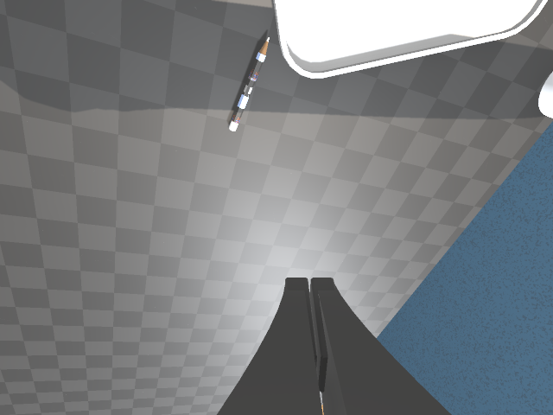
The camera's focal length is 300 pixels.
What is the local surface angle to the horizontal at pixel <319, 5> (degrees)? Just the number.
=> 0
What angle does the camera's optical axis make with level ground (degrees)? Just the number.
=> 53
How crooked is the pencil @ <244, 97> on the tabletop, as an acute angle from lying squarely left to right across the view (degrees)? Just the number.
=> 64
